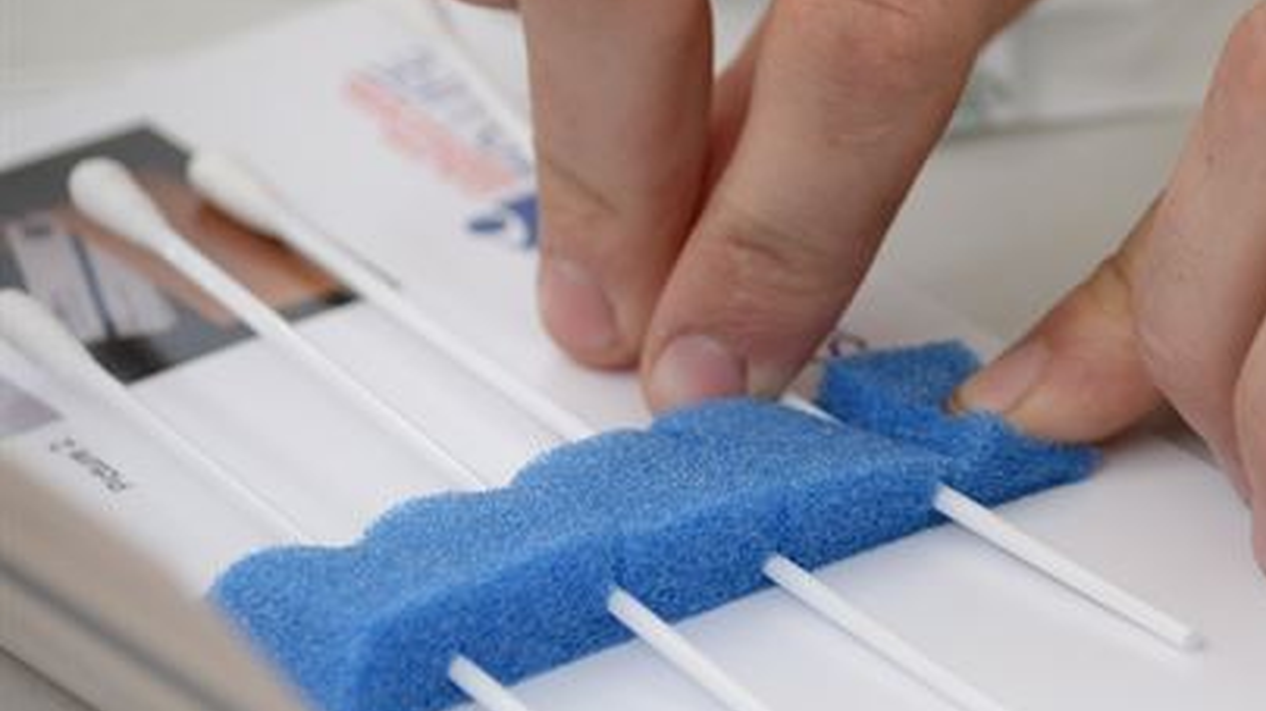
In camera coordinates, the blue foam holder @ (x=612, y=534) has a depth of 0.315 m.
Between the spot at pixel (x=763, y=242) and the spot at pixel (x=296, y=54), the object deeper in the scene is the spot at pixel (x=296, y=54).
The distance between the camera and the cotton swab @ (x=553, y=415) comes out to 0.349 m.
From the lens, the spot at pixel (x=455, y=565) is about 0.309 m away.
The camera is separated from the spot at pixel (x=925, y=656) by 0.316 m.
The real-world distance between the blue foam holder @ (x=612, y=534) and the cotton swab @ (x=553, y=415) is approximately 0.036 m.
